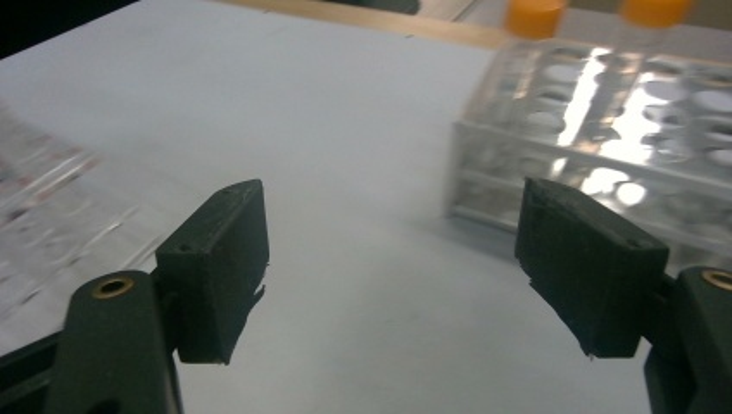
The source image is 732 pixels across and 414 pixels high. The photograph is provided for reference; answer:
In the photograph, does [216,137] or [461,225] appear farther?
[216,137]

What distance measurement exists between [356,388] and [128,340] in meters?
0.14

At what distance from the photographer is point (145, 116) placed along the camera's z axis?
0.33 m

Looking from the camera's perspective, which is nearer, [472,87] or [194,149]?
[194,149]

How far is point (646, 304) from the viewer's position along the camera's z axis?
0.07 m

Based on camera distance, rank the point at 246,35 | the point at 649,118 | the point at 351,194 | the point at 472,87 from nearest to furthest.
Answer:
1. the point at 649,118
2. the point at 351,194
3. the point at 472,87
4. the point at 246,35

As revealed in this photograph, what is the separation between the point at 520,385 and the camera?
16.7 centimetres

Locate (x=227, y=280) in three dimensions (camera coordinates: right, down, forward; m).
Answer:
(-0.028, 0.015, 0.076)

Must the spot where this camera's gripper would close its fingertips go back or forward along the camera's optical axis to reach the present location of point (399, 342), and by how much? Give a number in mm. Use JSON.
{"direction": "forward", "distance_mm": 71}

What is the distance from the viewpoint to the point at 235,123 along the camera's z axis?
316mm

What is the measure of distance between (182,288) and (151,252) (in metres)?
0.18

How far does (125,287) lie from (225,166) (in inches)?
8.92

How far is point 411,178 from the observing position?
0.26m

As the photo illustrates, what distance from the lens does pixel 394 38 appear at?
0.41 m

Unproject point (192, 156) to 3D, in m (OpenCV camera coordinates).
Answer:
(-0.134, -0.039, 0.289)

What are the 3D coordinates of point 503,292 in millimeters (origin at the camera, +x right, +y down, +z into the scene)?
(73, 46, 199)

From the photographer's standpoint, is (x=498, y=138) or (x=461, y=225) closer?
(x=498, y=138)

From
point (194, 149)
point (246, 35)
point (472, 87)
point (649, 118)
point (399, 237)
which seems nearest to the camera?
point (649, 118)

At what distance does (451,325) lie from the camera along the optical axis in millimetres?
188

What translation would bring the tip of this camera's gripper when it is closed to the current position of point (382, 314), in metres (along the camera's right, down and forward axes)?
(0.000, 0.049, 0.082)

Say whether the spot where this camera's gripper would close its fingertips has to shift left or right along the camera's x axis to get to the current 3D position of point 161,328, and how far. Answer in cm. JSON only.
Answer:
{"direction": "left", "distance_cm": 4.0}

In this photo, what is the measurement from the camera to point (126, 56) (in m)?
0.41

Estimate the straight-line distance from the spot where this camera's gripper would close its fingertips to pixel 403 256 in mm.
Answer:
109

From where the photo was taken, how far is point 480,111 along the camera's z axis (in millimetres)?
184

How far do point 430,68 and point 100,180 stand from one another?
0.969 feet

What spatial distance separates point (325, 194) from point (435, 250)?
8.4 centimetres
